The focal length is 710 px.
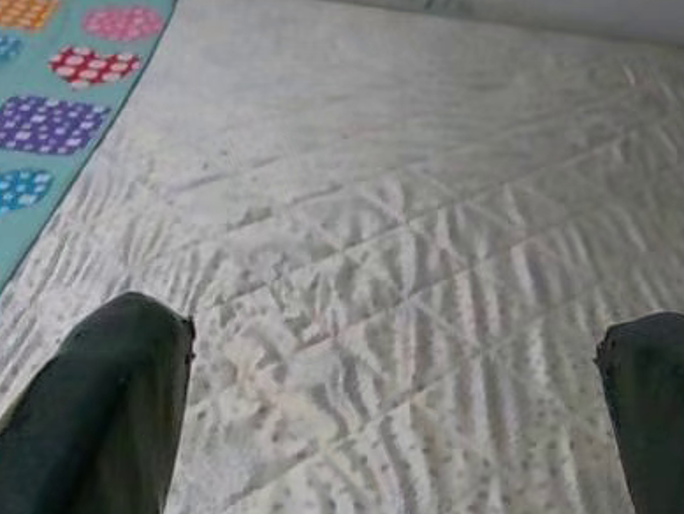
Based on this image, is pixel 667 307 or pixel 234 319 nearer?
pixel 234 319

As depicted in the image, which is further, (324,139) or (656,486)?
(324,139)

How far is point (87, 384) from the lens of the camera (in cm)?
7.1

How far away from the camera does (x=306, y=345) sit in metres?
0.61

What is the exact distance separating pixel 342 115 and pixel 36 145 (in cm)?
38.0

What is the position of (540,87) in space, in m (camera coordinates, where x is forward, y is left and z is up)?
(1.117, -0.304, 0.258)

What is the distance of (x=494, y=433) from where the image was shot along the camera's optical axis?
0.56m

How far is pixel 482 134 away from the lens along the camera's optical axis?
0.97 m

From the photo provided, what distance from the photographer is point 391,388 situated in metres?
0.59

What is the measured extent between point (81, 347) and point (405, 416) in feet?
1.66

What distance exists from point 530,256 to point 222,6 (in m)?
0.74

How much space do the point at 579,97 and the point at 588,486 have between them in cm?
72.8

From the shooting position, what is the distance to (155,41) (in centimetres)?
107.4

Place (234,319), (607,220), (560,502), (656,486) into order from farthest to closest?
(607,220) > (234,319) > (560,502) > (656,486)

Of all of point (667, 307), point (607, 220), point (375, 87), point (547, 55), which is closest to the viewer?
point (667, 307)

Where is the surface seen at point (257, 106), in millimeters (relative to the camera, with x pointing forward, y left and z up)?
(954, 111, 195)

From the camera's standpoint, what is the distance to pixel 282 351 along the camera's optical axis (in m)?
0.61

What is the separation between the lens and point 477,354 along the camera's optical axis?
0.63m

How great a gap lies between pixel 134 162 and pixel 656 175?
65.5cm

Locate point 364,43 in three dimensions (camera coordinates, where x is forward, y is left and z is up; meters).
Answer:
(1.174, -0.036, 0.340)

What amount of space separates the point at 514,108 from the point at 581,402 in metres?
0.56

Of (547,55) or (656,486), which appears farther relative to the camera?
(547,55)

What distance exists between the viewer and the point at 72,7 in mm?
1117
